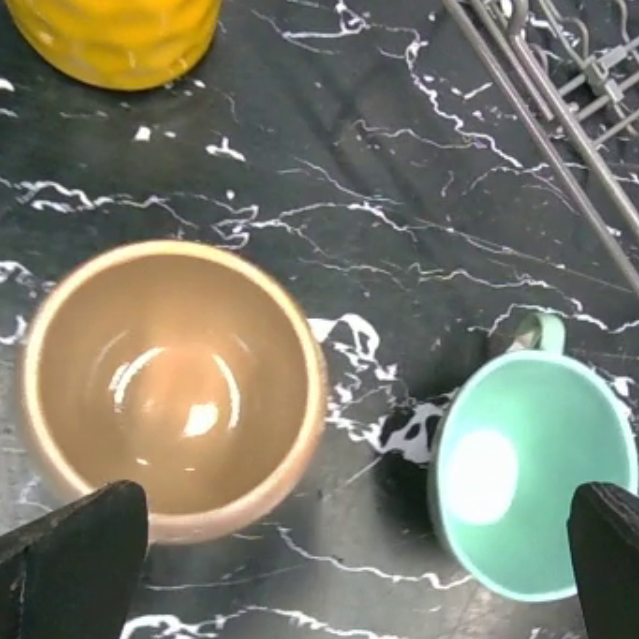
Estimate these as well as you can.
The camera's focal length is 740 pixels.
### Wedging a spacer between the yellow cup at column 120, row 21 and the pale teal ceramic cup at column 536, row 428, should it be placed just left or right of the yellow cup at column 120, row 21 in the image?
Right.

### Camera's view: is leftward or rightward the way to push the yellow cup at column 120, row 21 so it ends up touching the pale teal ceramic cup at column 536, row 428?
Rightward.

